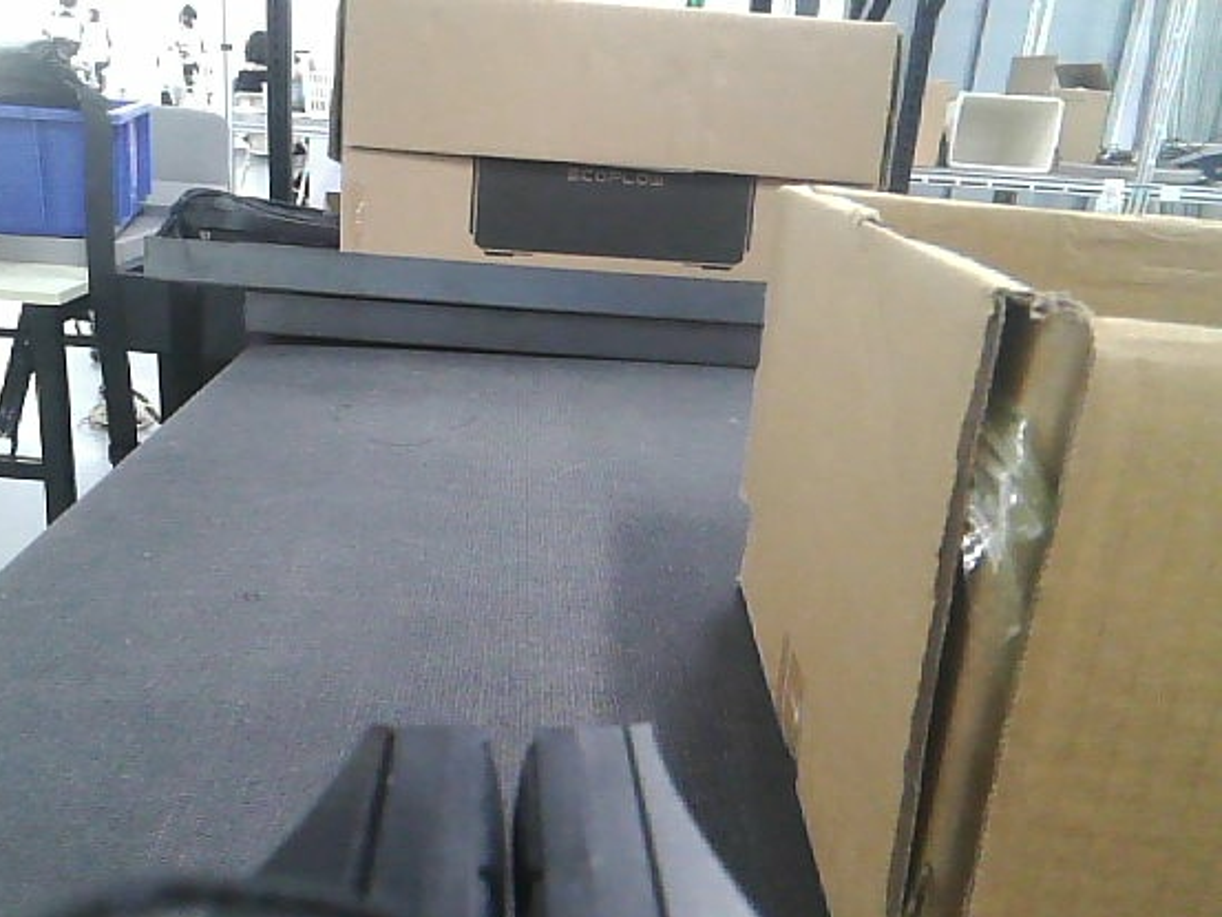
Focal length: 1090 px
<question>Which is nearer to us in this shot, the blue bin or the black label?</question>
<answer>The black label.</answer>
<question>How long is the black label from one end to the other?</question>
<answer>It measures roughly 23.8 cm.</answer>
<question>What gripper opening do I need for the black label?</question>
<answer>About 7.1 cm across.</answer>
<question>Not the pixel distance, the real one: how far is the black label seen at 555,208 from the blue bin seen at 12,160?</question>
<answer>The distance is about 71.8 cm.</answer>
